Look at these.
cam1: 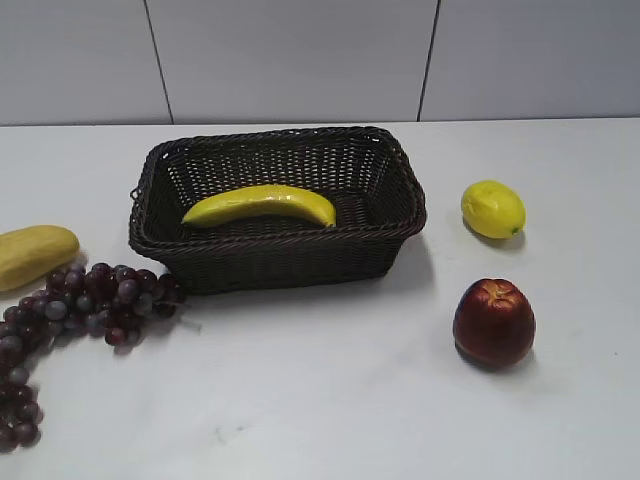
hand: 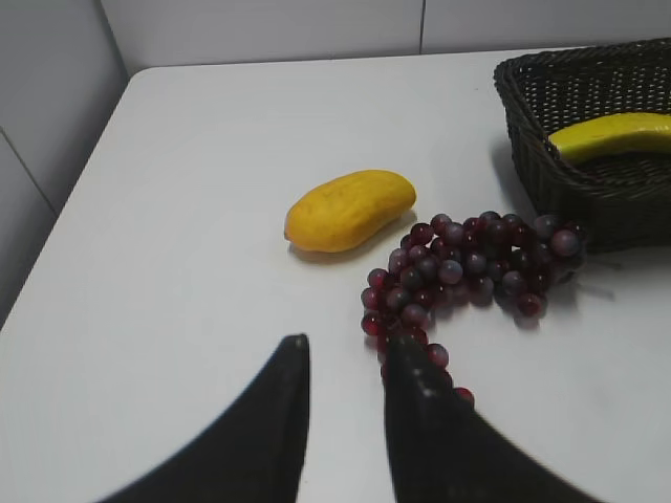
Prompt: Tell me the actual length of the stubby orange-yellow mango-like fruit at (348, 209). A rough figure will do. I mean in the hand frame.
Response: Looks like 11 centimetres.

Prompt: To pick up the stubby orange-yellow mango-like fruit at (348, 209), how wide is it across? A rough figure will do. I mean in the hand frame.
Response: I'd estimate 6 centimetres.

